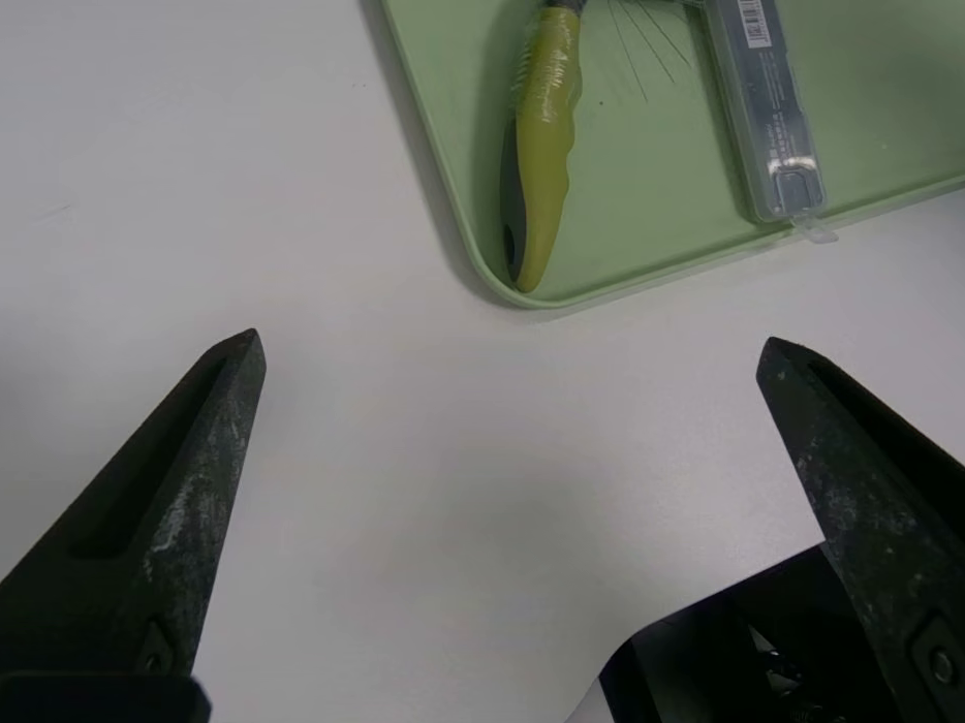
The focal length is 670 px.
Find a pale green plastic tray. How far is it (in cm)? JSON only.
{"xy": [942, 81], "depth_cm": 35.9}
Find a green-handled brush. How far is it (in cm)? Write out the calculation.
Location: (538, 135)
Edge pixels: (505, 140), (570, 148)
Apparent size = sqrt((570 - 505)**2 + (148 - 140)**2) = 65 px
Physical size ~ 2.7 cm
Depth = focal length * physical size / apparent size = 670 * 2.7 / 65 = 27.8 cm
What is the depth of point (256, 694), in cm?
25.0
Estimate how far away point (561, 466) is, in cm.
28.8
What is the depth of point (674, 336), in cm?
30.7
